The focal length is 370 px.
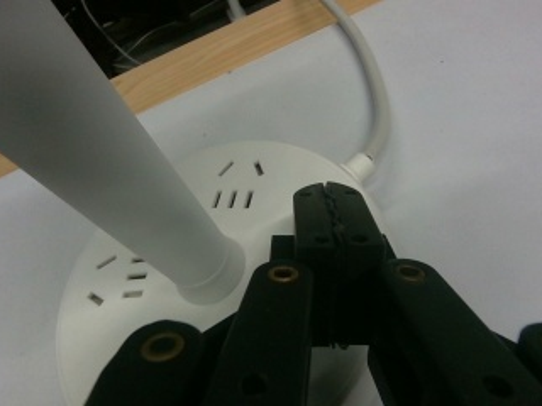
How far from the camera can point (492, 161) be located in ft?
0.48

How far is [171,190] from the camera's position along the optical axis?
0.08m

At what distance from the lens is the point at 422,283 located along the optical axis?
0.07 m

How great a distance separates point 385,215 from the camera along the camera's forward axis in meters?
0.15

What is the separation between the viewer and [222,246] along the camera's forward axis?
11.0cm

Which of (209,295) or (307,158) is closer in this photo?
(209,295)

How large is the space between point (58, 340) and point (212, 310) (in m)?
0.06

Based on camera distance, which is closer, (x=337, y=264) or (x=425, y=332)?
(x=425, y=332)

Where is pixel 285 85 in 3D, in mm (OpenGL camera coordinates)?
(8, 68, -211)

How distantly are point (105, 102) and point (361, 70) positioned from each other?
164 mm

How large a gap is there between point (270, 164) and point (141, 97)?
0.612 feet

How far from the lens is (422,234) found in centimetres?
13.9

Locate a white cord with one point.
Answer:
(375,93)

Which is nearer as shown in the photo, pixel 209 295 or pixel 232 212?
pixel 209 295

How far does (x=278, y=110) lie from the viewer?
0.658 feet

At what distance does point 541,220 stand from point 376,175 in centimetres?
6.4

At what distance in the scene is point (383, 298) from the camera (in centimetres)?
7.0

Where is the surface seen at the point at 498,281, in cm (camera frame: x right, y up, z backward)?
(7.8, -2.7, -12.2)
